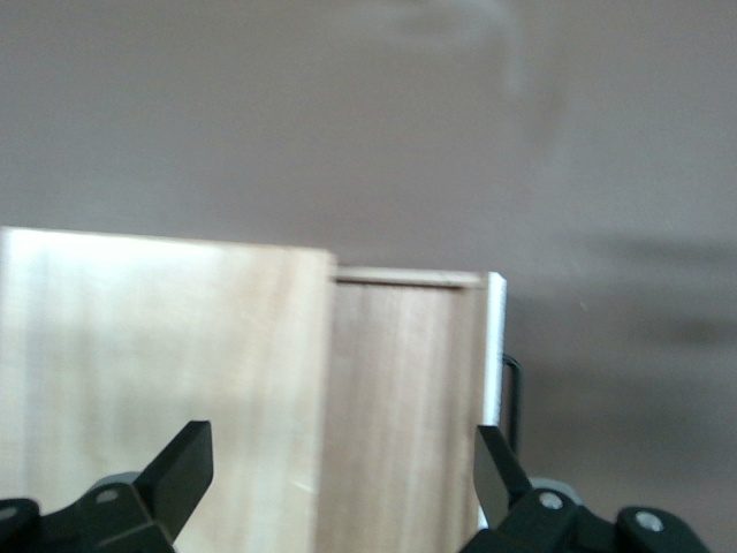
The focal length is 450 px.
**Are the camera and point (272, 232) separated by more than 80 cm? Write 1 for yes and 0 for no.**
0

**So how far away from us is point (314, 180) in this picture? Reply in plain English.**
56.1 cm, roughly.

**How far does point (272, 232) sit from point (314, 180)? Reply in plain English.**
Straight line: 8.4 cm.

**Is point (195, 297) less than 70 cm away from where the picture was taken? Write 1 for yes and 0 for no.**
1

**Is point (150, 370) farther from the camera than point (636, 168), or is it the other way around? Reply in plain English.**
It's point (636, 168).

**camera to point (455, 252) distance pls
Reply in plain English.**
That's 56.3 cm.

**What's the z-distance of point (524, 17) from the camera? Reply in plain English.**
Approximately 57.3 cm.

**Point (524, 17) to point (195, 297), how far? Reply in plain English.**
Estimated: 53.7 cm.

